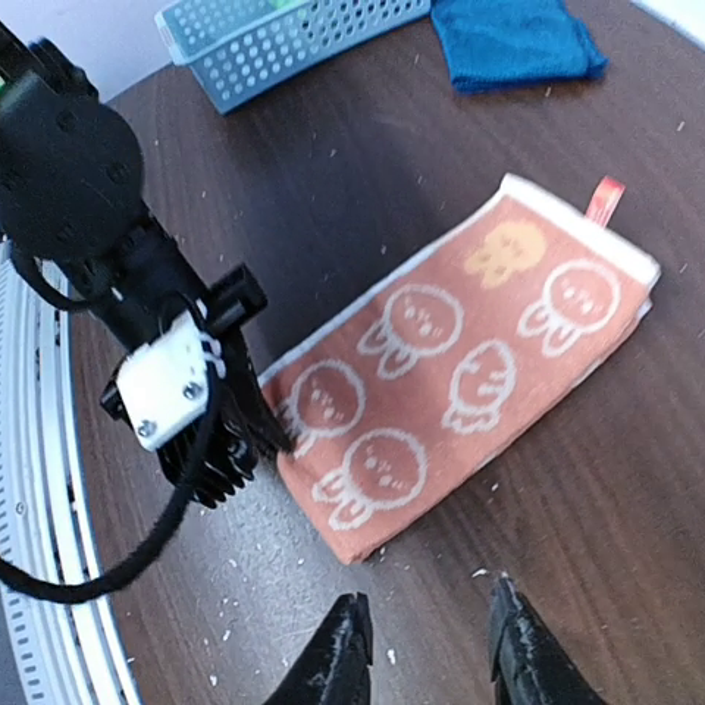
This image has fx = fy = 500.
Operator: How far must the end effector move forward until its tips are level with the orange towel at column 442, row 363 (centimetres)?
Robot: 20.1 cm
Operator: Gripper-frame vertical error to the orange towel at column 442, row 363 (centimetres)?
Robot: down 3.7 cm
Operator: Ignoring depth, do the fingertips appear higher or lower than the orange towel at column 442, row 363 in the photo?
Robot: lower
